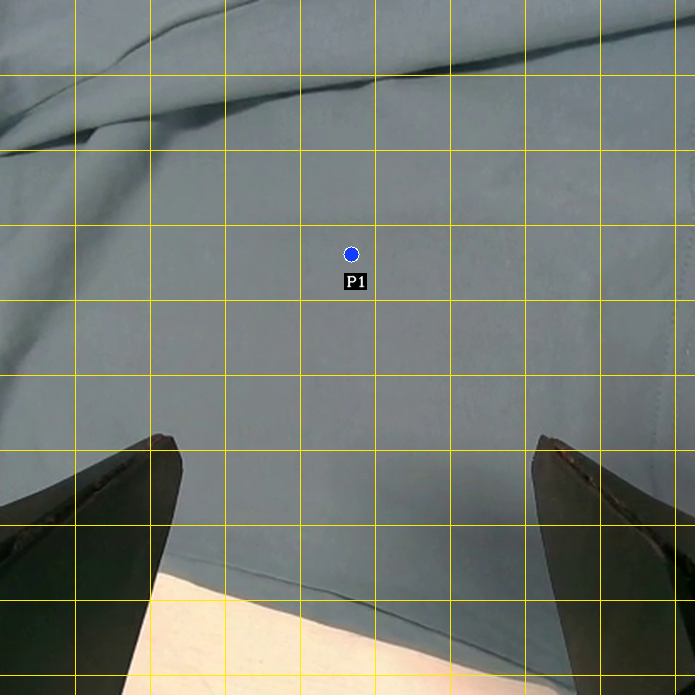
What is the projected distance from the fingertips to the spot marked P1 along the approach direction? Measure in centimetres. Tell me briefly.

12.3 cm ahead.

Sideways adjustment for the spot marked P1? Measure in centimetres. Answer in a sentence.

It's 0.7 cm left.

